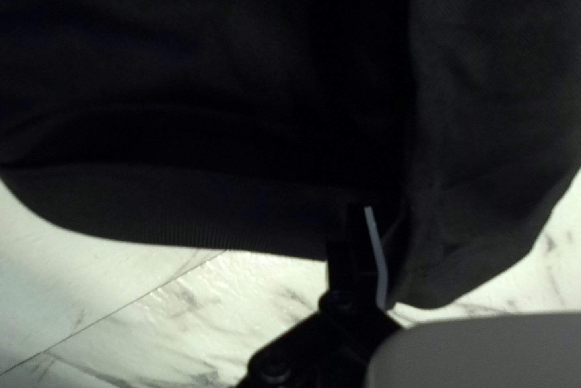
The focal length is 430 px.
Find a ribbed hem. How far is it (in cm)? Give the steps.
Location: (190, 212)
Edges: (181, 246), (188, 168)
Apparent size = √((188 − 181)² + (246 − 168)²) = 78 px
Actual size ≈ 2.6 cm
Depth = focal length × actual size / apparent size = 430 × 2.6 / 78 = 14.3 cm
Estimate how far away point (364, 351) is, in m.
0.090
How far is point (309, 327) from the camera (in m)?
0.103
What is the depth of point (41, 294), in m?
0.216
